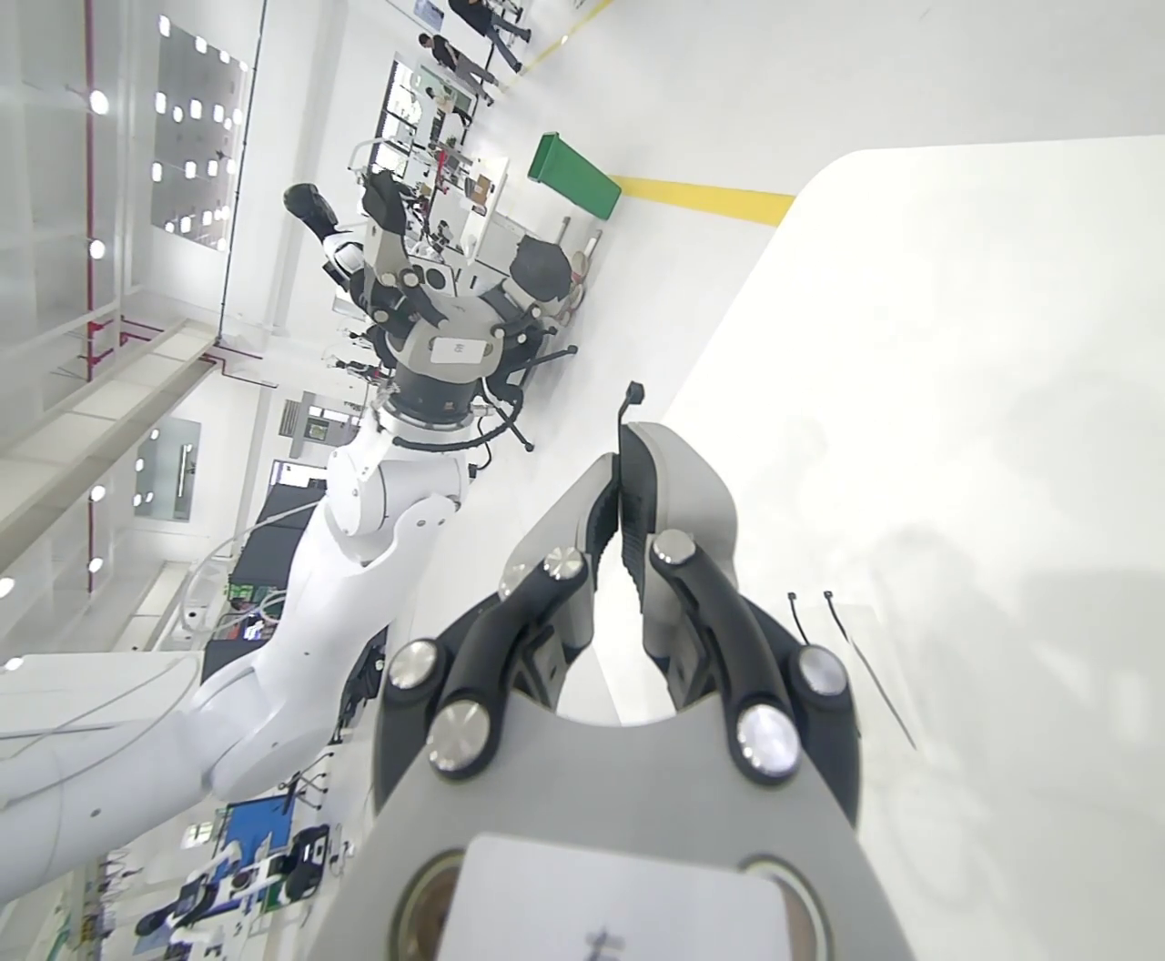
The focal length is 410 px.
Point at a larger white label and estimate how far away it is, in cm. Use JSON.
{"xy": [619, 921], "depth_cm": 4.2}
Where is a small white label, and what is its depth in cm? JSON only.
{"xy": [459, 348], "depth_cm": 28.8}
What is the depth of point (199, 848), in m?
3.977
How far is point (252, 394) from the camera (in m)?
6.236
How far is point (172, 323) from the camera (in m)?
6.096
